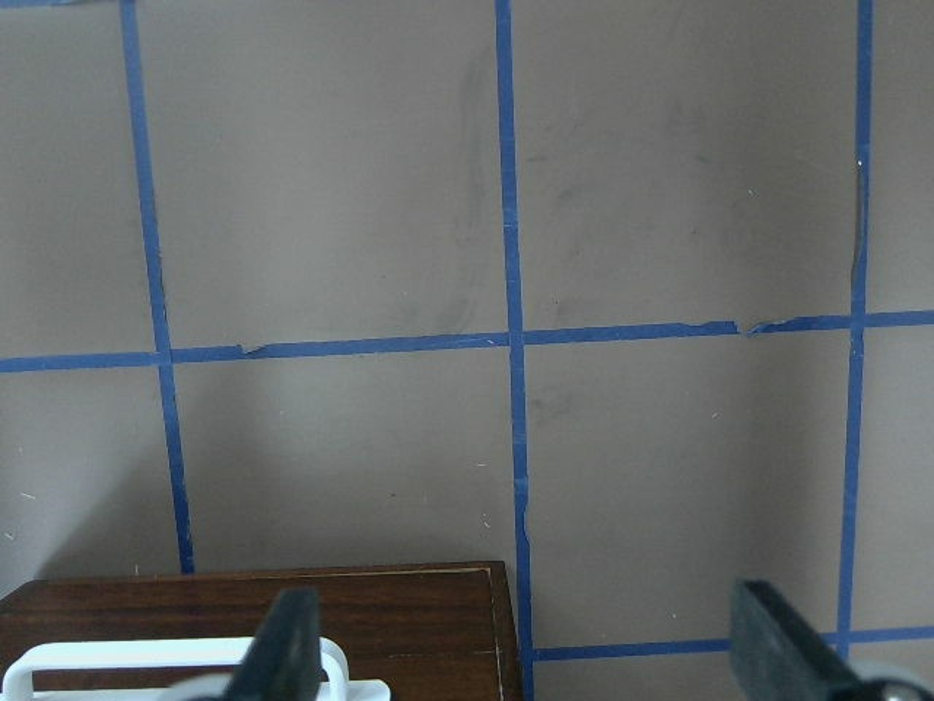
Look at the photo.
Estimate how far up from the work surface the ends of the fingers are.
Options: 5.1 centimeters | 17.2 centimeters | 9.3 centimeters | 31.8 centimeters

31.8 centimeters

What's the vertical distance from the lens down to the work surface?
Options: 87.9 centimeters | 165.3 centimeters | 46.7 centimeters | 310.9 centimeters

46.7 centimeters

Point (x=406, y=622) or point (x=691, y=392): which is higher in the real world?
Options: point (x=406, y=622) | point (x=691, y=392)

point (x=406, y=622)

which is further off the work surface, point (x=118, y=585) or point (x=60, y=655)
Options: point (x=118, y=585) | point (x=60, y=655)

point (x=60, y=655)

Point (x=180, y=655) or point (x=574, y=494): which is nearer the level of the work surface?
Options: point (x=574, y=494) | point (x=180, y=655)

point (x=574, y=494)

